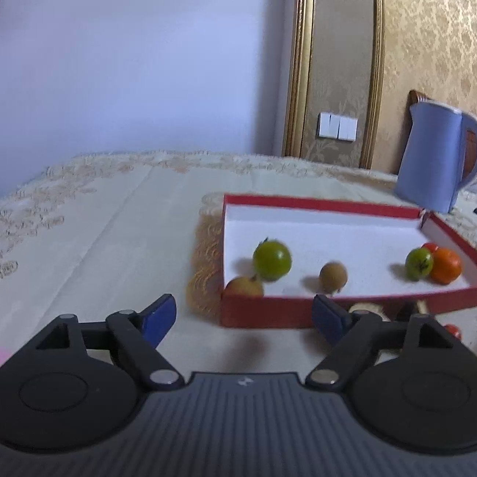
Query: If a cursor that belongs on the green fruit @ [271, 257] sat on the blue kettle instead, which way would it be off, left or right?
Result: right
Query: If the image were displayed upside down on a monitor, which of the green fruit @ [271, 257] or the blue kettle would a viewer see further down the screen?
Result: the blue kettle
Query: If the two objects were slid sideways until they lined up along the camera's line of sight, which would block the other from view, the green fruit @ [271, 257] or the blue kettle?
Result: the green fruit
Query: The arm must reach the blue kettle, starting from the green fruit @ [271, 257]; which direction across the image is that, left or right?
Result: right
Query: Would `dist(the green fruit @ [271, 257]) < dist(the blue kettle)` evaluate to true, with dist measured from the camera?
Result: yes
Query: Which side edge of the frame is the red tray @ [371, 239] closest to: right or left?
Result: right
